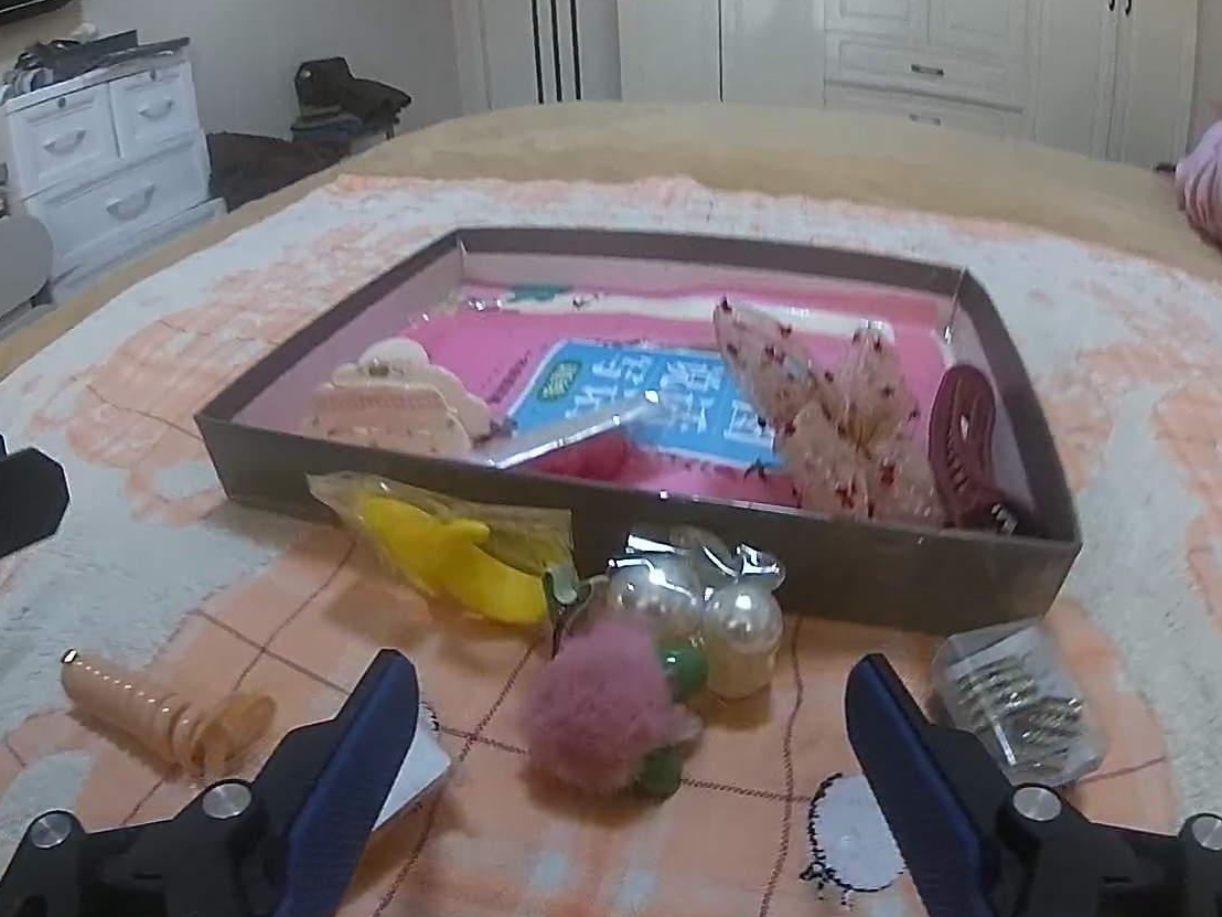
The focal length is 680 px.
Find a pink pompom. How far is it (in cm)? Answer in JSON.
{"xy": [598, 712], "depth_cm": 13.4}
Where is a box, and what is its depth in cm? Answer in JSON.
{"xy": [868, 573], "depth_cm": 17.2}
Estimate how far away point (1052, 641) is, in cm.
14.4
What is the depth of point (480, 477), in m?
0.189
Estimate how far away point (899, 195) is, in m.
0.614
